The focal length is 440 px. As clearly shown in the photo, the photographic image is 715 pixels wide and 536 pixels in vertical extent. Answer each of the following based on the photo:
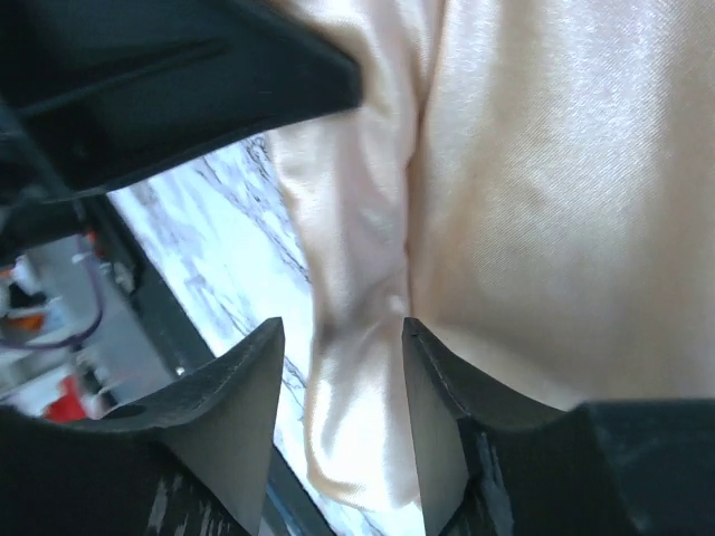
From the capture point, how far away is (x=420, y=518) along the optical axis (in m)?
0.229

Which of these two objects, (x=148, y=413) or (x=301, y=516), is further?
(x=301, y=516)

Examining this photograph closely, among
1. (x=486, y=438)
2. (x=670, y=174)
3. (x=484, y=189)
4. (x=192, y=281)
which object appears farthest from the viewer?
(x=192, y=281)

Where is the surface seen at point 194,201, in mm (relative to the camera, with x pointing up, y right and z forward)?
(41, -97, 257)

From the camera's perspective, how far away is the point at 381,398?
0.159 m

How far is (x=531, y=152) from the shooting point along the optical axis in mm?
113

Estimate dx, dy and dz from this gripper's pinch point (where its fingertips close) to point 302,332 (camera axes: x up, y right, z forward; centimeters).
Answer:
(-1.3, -2.5, 8.5)

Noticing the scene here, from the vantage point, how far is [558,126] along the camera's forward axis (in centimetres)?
10.6

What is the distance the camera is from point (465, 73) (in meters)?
0.117

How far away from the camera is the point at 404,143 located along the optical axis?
13.4cm

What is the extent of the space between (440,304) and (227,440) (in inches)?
3.65

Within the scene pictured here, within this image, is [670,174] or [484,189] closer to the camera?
[670,174]

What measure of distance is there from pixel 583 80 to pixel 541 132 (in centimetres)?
1.5

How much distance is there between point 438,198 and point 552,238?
3.7 cm

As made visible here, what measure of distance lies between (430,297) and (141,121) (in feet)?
0.349

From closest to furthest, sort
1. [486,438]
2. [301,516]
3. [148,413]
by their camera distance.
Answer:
[486,438] → [148,413] → [301,516]

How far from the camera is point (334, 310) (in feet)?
0.479

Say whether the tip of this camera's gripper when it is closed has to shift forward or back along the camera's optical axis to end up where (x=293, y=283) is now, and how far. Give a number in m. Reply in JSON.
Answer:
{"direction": "forward", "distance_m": 0.071}

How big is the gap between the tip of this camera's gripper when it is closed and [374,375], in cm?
2.3

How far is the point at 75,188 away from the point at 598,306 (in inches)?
5.53

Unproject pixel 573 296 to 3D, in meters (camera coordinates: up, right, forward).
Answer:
(-0.007, 0.059, 0.121)

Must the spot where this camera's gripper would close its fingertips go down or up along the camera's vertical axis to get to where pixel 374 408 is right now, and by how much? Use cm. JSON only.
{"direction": "down", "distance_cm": 3.1}

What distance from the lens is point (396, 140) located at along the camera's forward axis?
133 mm

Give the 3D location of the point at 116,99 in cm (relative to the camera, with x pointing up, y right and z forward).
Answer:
(4.3, -6.1, 10.9)

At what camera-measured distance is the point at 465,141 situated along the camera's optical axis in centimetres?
12.5

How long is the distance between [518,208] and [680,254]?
39mm

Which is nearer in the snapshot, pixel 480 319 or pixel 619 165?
pixel 619 165
